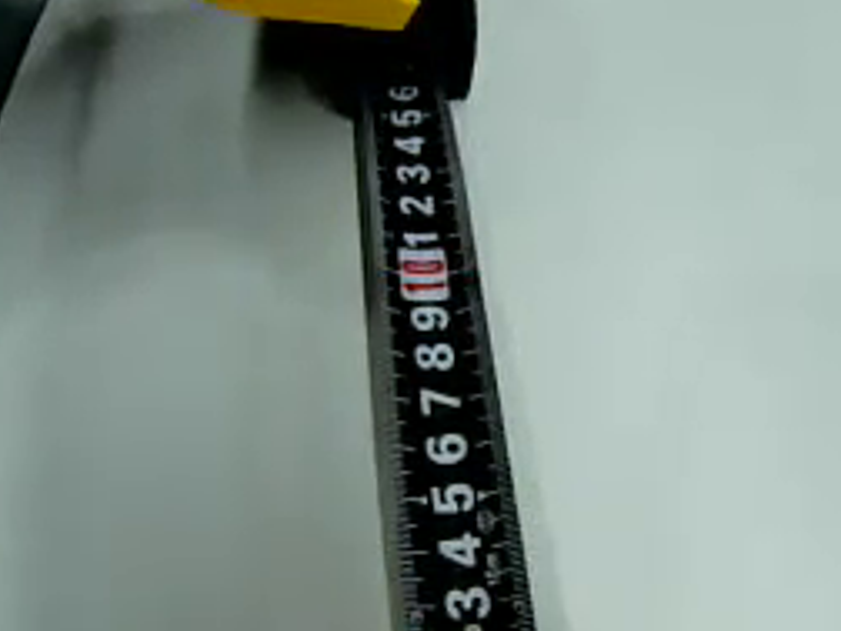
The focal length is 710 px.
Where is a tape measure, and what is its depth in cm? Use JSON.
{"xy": [458, 565], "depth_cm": 11.6}
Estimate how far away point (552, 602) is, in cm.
13.2
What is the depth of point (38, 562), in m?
0.139
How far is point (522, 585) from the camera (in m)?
0.114
